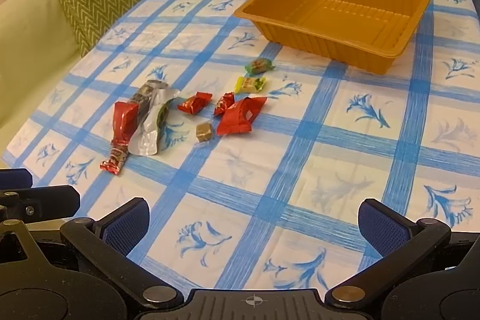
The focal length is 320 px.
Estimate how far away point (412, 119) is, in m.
0.355
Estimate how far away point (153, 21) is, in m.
0.706
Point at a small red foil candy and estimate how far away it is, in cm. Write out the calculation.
Location: (238, 118)
Endpoints: (227, 108), (252, 121)
Span in the image = sqrt((252 - 227)**2 + (121 - 108)**2) = 28 px
Physical span ~ 3.5 cm
Depth = focal length * physical span / span in the image = 320 * 3.5 / 28 = 40.0 cm
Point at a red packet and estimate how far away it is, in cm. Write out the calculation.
Location: (227, 100)
Endpoints: (213, 114), (234, 94)
Span in the image = sqrt((234 - 213)**2 + (114 - 94)**2) = 29 px
Physical span ~ 3.9 cm
Depth = focal length * physical span / span in the image = 320 * 3.9 / 29 = 43.0 cm
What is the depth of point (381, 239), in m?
0.108
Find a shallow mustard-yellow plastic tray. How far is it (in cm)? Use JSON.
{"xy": [358, 17], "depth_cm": 51.5}
